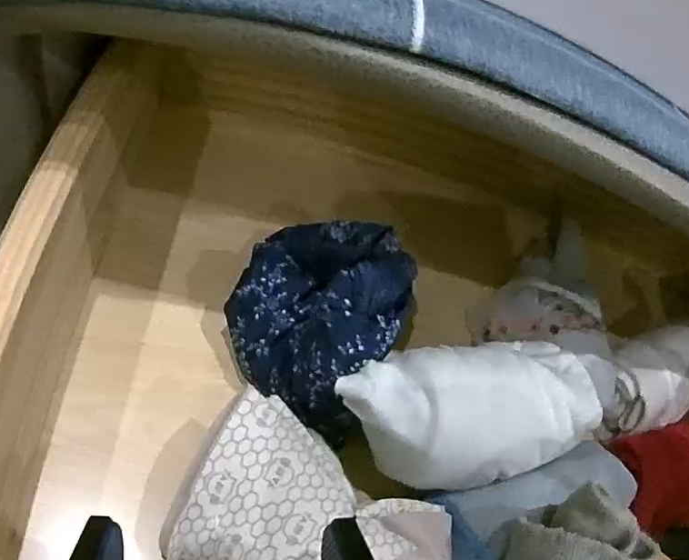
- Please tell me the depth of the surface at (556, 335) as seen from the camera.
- Depth: 25.7 centimetres.
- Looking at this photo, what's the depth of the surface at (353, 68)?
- It's 14.3 centimetres away.
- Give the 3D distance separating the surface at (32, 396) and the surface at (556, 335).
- Roughly 22.9 centimetres in a straight line.
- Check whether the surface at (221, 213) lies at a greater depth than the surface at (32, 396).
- yes
